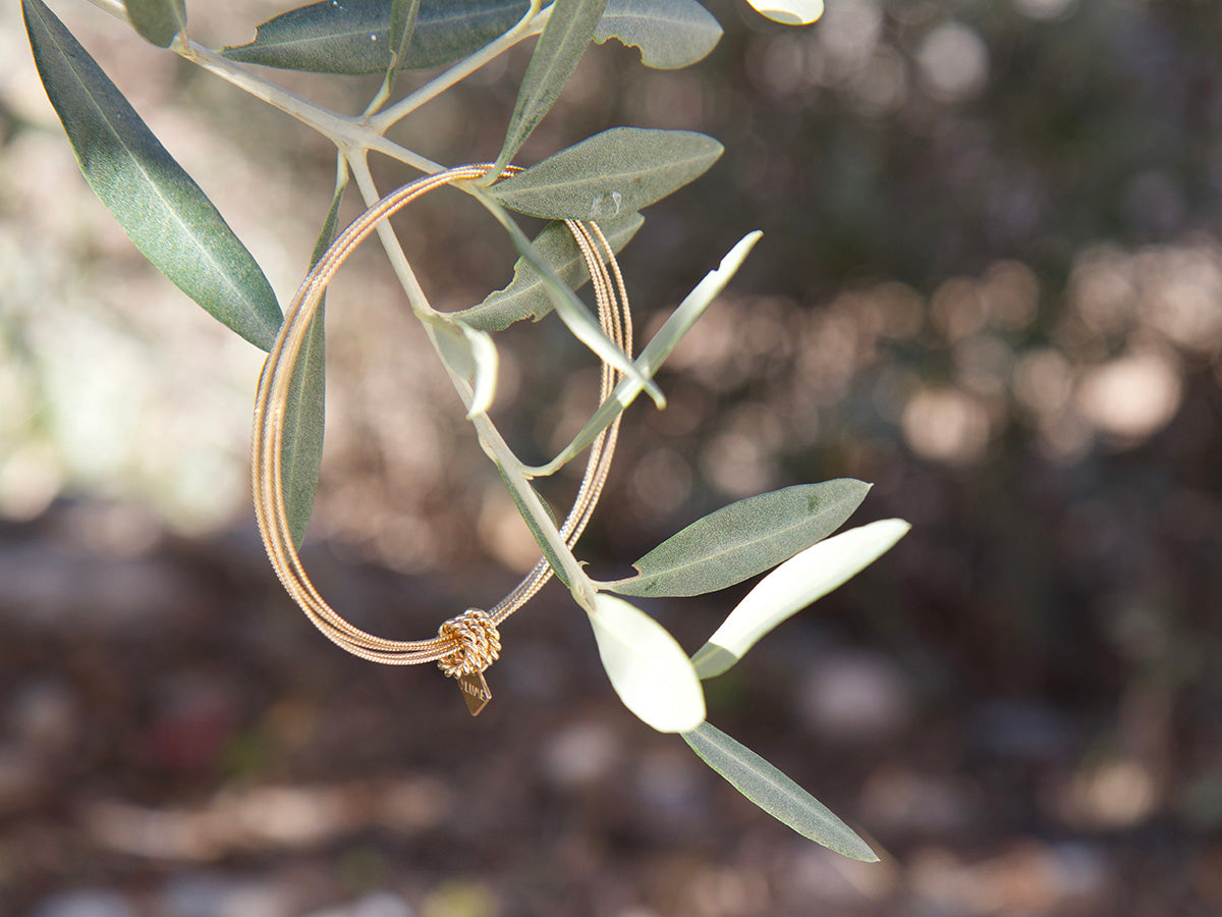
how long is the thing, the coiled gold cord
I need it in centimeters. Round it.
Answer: 7
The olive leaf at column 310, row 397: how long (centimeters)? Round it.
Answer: 5
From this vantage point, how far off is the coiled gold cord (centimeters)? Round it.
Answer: 19
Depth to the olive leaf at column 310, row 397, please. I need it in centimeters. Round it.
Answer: 21
